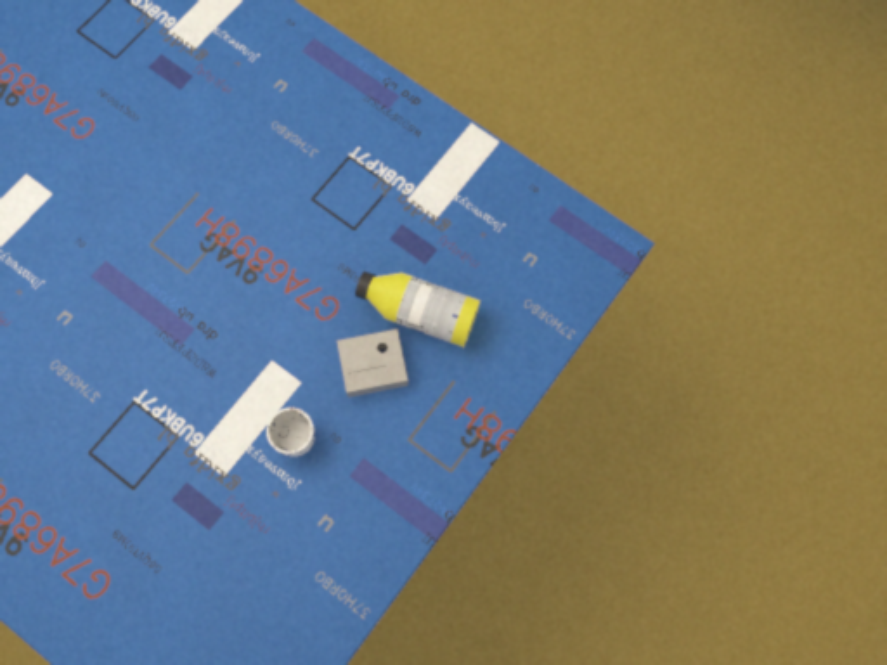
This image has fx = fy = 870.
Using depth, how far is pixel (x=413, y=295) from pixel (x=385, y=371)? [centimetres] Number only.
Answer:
8.8
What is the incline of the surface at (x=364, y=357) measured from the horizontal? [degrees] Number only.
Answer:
0
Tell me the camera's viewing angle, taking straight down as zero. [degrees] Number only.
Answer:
17
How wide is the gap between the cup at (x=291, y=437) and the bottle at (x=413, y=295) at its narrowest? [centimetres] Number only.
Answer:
13.6
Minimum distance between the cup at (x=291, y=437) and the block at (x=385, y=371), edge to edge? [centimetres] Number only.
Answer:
4.8
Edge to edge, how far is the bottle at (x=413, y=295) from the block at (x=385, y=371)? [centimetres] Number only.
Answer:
0.7
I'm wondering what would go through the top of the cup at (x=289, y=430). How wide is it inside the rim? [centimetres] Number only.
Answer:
4.3
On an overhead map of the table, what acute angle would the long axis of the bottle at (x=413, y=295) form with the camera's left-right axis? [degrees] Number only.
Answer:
20
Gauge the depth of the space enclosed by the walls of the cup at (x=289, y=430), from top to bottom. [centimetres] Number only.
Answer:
4.1
